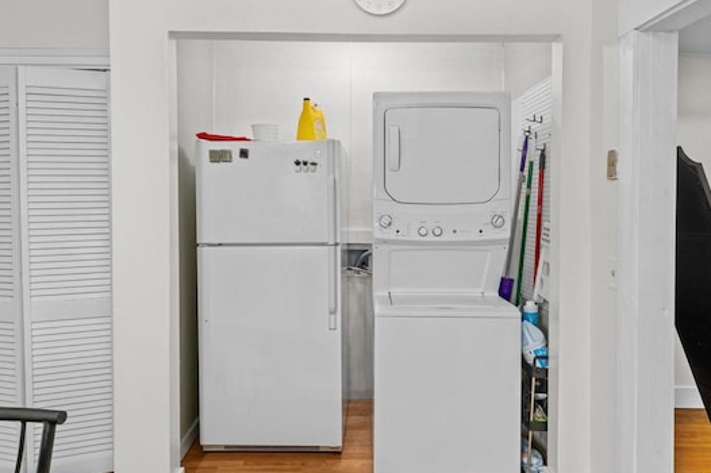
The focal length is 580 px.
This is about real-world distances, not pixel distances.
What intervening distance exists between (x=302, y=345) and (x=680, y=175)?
6.53 ft

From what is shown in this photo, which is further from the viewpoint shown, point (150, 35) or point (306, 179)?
point (306, 179)

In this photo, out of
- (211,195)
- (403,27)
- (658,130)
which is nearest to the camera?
(658,130)

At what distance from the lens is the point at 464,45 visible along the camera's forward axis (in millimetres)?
3929

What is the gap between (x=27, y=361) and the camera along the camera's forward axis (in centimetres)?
283

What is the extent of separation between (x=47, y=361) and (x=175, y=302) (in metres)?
0.73

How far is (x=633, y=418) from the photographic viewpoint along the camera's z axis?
212cm

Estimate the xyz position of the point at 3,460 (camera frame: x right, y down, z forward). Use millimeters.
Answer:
(-1692, 1074, 2872)

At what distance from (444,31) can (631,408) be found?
1.69 meters

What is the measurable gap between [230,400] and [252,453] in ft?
1.15

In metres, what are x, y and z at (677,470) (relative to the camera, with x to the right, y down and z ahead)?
(1.68, 1.22, 3.06)

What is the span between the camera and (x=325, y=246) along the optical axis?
315 cm

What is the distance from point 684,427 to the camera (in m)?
3.66

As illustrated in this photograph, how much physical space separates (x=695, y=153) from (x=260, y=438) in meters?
3.30

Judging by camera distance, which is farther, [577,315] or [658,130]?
[577,315]

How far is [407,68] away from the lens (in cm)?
395

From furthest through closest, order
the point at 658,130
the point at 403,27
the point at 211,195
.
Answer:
the point at 211,195 → the point at 403,27 → the point at 658,130

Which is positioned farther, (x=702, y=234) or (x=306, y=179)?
(x=306, y=179)

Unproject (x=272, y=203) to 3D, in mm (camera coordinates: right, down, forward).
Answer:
(-444, -178, 3124)

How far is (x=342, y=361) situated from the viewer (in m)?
3.36

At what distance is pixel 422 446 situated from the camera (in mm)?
2756

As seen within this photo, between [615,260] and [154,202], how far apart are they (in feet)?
6.38

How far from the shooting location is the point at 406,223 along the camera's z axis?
3015mm
